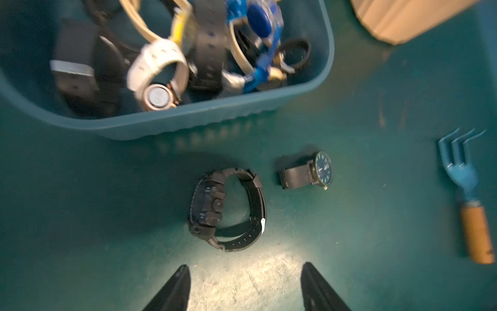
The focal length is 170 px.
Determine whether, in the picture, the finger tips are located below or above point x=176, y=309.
In the picture, the finger tips are above point x=176, y=309.
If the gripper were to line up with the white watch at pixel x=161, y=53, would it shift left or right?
Left, I think.
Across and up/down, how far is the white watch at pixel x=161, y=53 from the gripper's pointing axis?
It's 59 mm to the left and 97 mm up.
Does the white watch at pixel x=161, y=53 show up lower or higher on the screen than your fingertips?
In the picture, the white watch at pixel x=161, y=53 appears higher than the fingertips.
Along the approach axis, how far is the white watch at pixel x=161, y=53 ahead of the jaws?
Estimated 76 mm.
